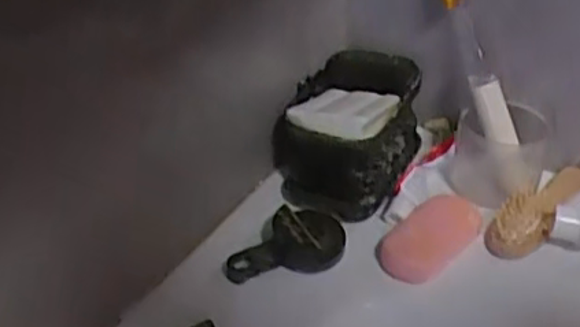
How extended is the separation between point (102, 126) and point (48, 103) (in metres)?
0.056

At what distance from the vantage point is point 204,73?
698mm

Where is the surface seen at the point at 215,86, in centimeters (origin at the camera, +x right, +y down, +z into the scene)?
(-6.7, -6.9, 70.4)

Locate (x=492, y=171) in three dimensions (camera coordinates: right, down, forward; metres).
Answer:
(0.169, 0.007, 0.655)

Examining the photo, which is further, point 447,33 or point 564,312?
point 447,33

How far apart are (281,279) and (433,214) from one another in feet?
0.421

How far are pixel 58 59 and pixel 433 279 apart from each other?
1.330ft

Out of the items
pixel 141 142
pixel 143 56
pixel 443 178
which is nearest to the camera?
pixel 443 178

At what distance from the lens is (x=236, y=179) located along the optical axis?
0.784m

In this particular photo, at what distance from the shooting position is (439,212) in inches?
23.89

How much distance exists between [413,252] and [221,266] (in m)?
0.144

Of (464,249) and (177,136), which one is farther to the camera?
(177,136)

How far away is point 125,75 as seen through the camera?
0.736 meters

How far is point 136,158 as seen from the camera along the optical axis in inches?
31.50

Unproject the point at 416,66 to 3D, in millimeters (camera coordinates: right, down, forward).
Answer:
(110, -85, 684)

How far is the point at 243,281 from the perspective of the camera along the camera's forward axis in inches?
22.82

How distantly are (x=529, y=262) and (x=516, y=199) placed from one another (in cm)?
5.1

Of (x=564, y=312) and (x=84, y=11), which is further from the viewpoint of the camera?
(x=84, y=11)

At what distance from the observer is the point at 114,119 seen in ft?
2.544

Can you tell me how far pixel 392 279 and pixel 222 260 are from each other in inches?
5.04

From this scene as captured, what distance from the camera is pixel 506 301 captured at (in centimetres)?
57.2

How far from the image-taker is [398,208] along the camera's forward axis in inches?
24.33

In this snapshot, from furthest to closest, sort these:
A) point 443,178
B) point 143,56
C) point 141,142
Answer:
point 141,142, point 143,56, point 443,178
